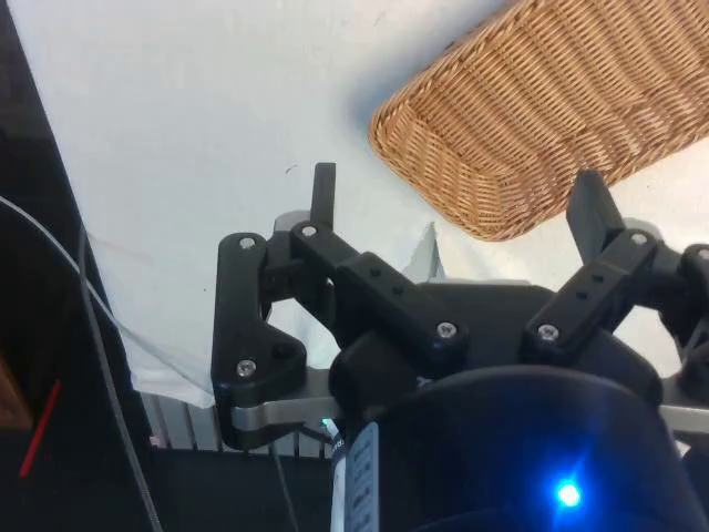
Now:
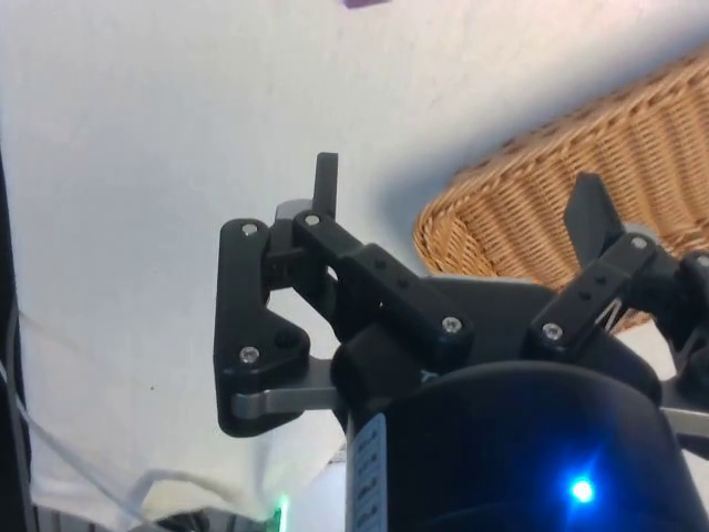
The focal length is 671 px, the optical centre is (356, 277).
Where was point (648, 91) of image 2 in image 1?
out of view
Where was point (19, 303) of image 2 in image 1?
[84, 225]
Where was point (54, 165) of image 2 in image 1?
[87, 115]
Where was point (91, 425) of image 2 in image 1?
[164, 323]
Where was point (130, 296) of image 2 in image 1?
[169, 216]
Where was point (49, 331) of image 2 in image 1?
[114, 251]
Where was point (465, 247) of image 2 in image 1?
[429, 144]
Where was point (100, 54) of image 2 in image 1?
[99, 20]
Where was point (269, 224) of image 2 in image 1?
[264, 143]
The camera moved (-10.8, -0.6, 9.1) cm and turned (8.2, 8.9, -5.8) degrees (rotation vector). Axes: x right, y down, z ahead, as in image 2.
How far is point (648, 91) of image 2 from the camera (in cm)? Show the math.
Match in image 1: out of view, so can't triangulate
Estimated depth ~ 40.9 cm
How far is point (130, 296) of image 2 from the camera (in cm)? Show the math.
Match in image 1: (169, 216)
Lens distortion: small
Corrected for the turn = (169, 216) rotated by (-8.2, -8.9, 5.8) degrees = (55, 286)
Shift in x = 55 - 130 = -75 px
Pixels from centre = 55 - 356 = -301 px
Depth = (focal length * move right - pixels from centre * move ahead) / shift = (671 * (-10.8) - (-301) * 9.1) / (-75) = (-7246.8 - (-2739.1)) / (-75) = -4507.7 / (-75) = 60.1 cm
